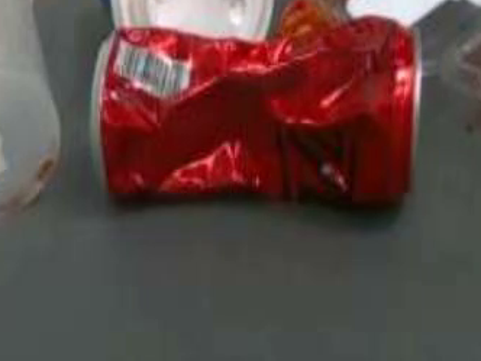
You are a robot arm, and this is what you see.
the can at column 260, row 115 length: 12.6 cm
